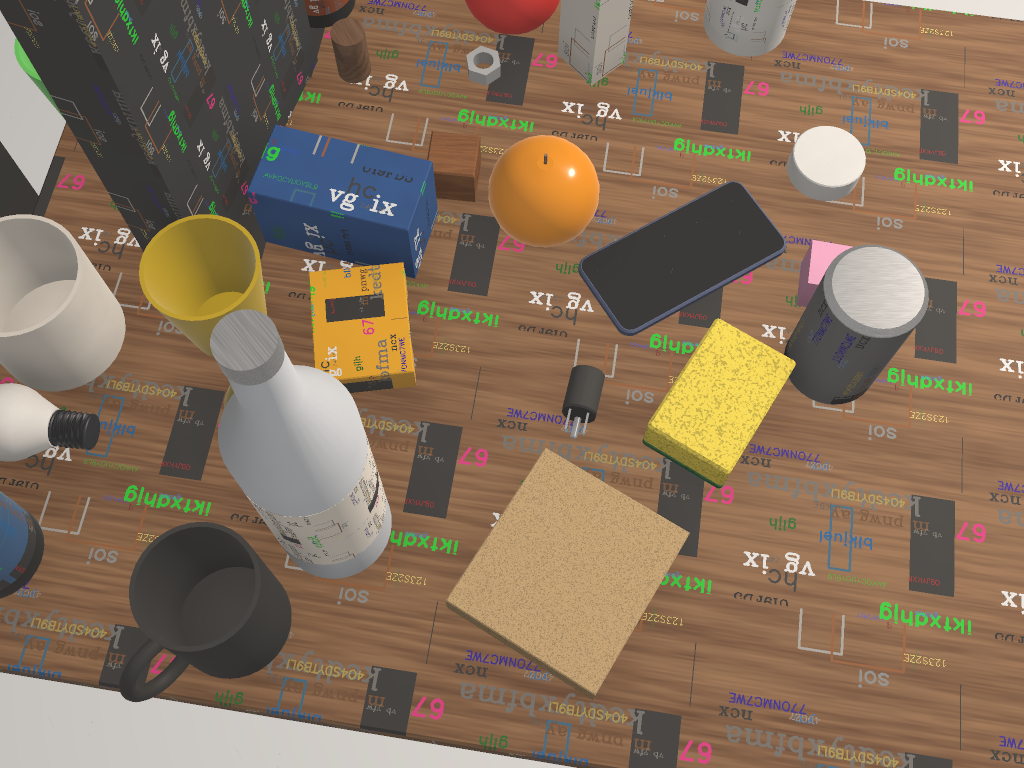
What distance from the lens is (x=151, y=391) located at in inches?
32.42

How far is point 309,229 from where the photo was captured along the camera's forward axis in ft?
2.73

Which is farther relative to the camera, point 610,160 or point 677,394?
point 610,160

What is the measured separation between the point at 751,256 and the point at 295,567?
402 millimetres

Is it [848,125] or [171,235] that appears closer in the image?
[171,235]

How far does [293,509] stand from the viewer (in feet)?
2.03

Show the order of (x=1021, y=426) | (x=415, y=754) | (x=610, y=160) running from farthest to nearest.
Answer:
(x=415, y=754), (x=610, y=160), (x=1021, y=426)

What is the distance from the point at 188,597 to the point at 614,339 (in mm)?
348

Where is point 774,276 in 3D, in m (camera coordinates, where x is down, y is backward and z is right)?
(-0.081, -0.862, 0.197)

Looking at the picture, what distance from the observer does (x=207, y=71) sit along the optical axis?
2.468ft

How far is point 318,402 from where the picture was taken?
1.902 feet

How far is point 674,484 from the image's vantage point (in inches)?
31.44

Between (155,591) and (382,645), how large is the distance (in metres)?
0.15

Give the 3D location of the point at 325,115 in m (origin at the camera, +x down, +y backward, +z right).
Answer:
(-0.214, -0.916, -0.149)

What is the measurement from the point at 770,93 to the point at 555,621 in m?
0.47

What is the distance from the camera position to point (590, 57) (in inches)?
35.38

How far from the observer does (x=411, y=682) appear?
746mm
